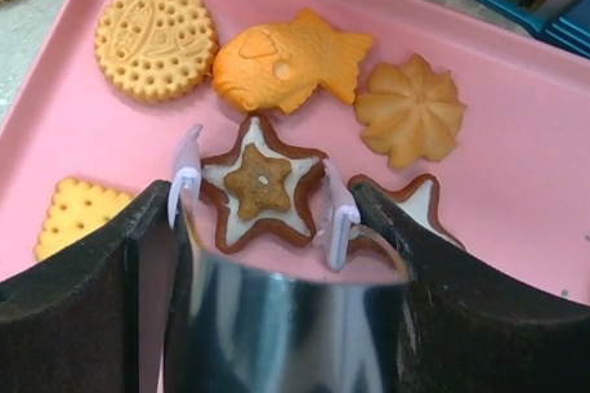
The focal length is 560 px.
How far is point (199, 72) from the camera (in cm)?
21.5
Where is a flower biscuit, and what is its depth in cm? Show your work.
Position in the image: (410, 111)
Endpoints: (362, 124), (458, 99)
Apparent size = √((458 − 362)² + (124 − 99)²) = 99 px
Physical size ≈ 3.9 cm
Depth = focal length × physical size / apparent size = 560 × 3.9 / 99 = 22.1 cm
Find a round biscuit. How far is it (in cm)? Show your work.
Position in the image: (155, 40)
Endpoints: (95, 56), (214, 27)
Apparent size = √((214 − 95)² + (56 − 27)²) = 122 px
Physical size ≈ 4.7 cm
Depth = focal length × physical size / apparent size = 560 × 4.7 / 122 = 21.6 cm
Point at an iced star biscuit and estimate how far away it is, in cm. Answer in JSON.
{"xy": [260, 184], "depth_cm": 19.7}
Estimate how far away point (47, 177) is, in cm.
21.4
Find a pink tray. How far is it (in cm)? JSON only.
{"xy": [537, 152], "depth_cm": 21.8}
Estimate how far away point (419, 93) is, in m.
0.214
